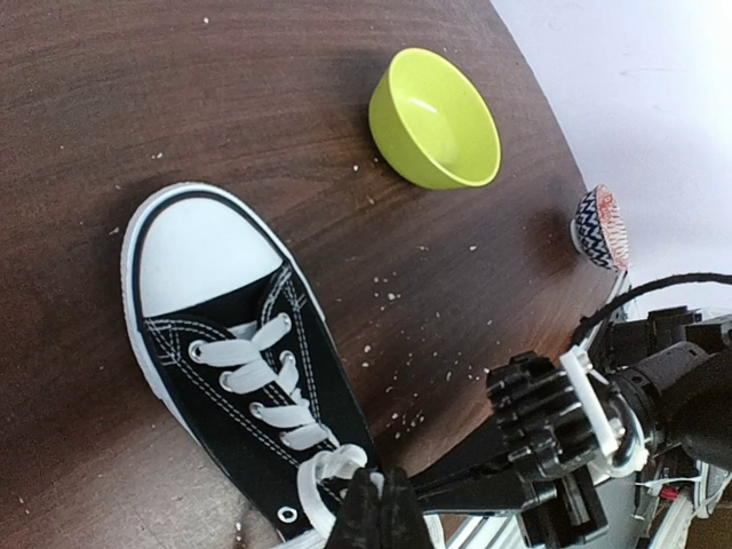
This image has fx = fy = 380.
The spot at pixel (176, 267) to the spot at pixel (270, 435), how far in centimetres? Number only.
8.0

Assess if the spot at pixel (674, 407) is at a larger distance from the camera than the spot at pixel (499, 219). Yes or no?
no

Between the spot at pixel (166, 204) and the spot at pixel (379, 352), what's the distance in centimetres? Number only.
15.3

